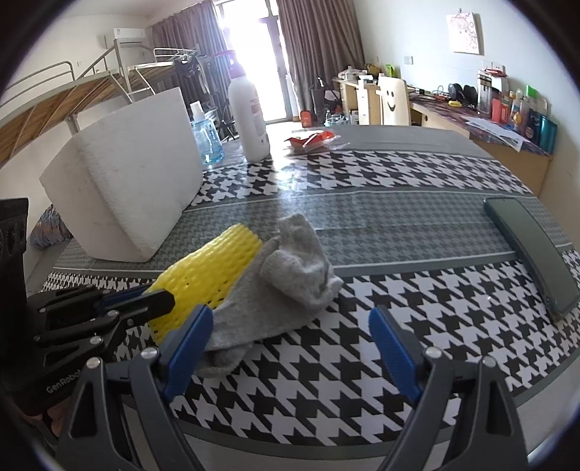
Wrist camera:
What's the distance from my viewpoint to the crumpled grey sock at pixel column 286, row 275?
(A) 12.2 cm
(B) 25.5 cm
(A)
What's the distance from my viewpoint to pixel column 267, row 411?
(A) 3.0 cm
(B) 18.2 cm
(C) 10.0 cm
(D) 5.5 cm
(C)
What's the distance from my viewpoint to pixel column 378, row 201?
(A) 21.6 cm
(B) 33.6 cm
(A)
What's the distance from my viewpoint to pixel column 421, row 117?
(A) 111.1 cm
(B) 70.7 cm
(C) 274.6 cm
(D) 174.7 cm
(B)
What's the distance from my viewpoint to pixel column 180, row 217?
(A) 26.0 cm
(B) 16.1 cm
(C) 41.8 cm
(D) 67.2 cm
(A)
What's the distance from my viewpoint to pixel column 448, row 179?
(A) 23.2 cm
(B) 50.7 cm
(A)
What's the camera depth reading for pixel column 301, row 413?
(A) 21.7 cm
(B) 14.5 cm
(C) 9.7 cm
(C)
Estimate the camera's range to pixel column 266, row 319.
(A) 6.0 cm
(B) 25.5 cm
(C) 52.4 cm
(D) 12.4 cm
(D)
